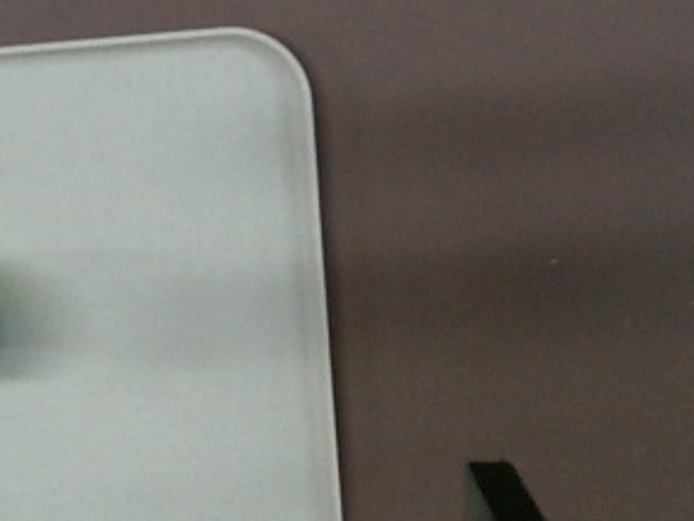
Operator: How much distance separates the camera from the tray located at (147, 174)? Give it in centimeters. Number only.
Robot: 41.4
Operator: Find the depth of the spot at (536, 273). Give it in centimeters. Number only.
Robot: 44.5
Operator: What depth does the camera see the spot at (493, 427) at? Give it in centimeters. Number only.
Robot: 46.7
Operator: What depth would a depth sensor at the camera report for the spot at (588, 174)? Give it in centimeters. Number only.
Robot: 43.3
Operator: Seen from the camera, which is farther off, the spot at (617, 495) or the spot at (215, 127)?
Robot: spot at (617, 495)
Operator: camera to the spot at (558, 35) distance pls
Give it in centimeters. Number only.
Robot: 41.3
